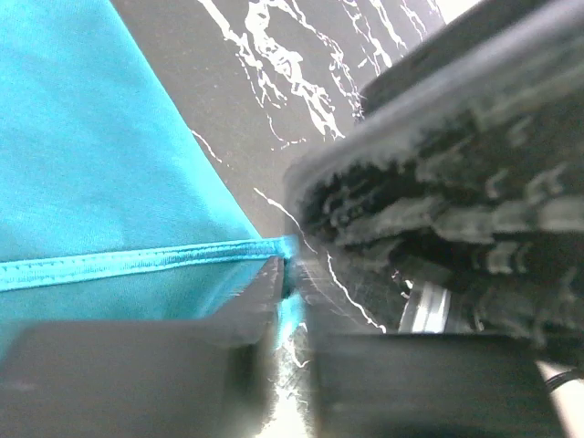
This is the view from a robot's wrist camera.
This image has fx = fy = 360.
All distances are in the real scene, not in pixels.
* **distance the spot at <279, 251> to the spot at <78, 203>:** 84 millimetres
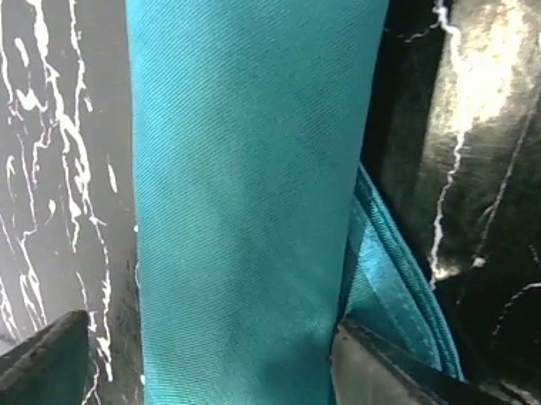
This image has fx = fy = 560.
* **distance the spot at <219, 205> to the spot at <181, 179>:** 10 millimetres
